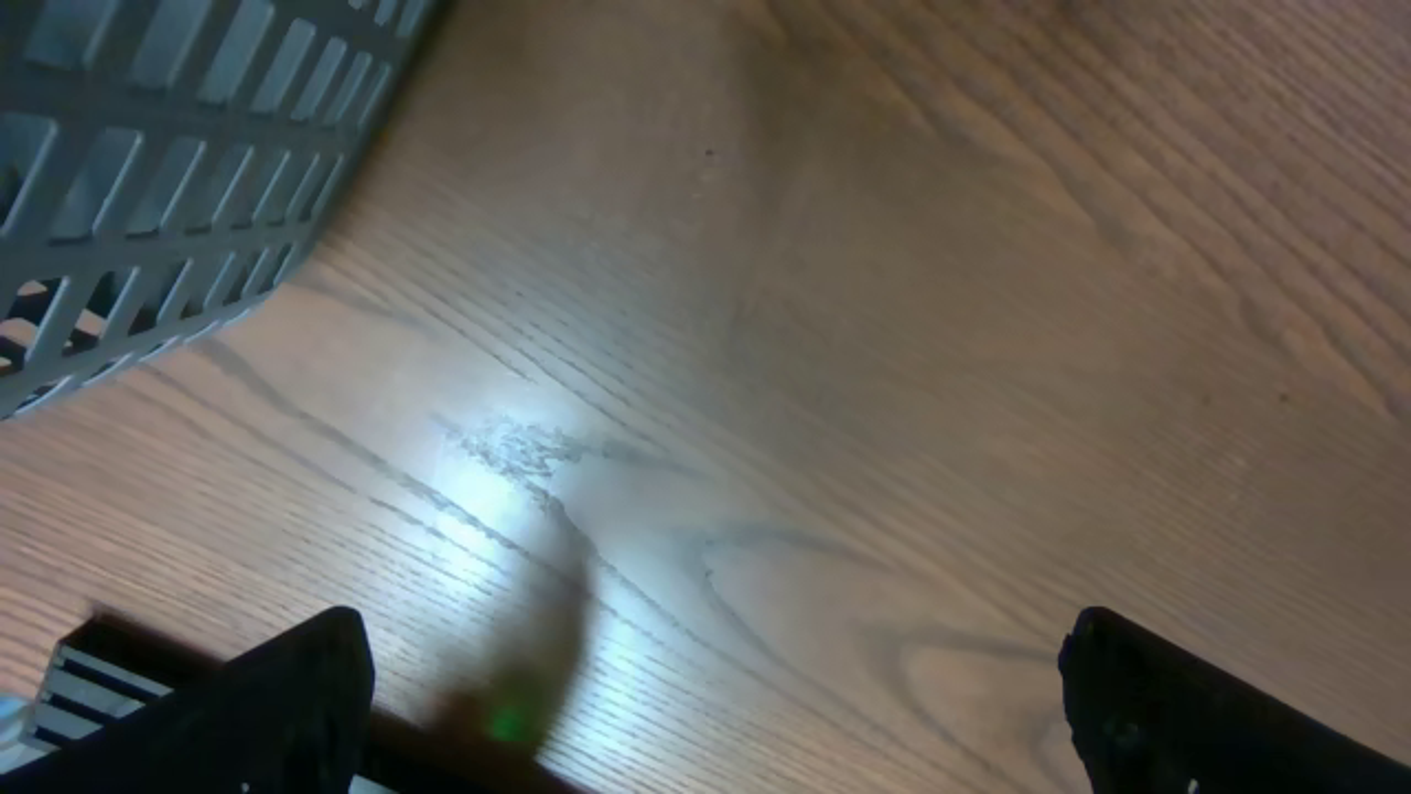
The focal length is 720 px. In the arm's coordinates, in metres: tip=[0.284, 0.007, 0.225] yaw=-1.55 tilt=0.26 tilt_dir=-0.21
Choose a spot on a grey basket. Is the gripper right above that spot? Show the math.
Grey basket: at (188, 106)
Spot straight below the gripper: (676, 366)
Offset right in the image: about -0.110 m
Offset up in the image: about 0.082 m
Image right, in the arm's axes = (cos(yaw), sin(yaw)) = (cos(-1.55), sin(-1.55)) = (0.021, -1.000)
Image up, in the arm's axes = (-sin(yaw), cos(yaw)) = (1.000, 0.021)
Move = offset right * image right + offset up * image up = -0.110 * (0.021, -1.000) + 0.082 * (1.000, 0.021) = (0.080, 0.112) m
New position = tip + move = (0.284, 0.007) + (0.080, 0.112) = (0.364, 0.119) m
Length of the move = sqrt(0.080^2 + 0.112^2) = 0.138 m
Lined up (within 0.02 m)? 0.138 >= 0.02, so no
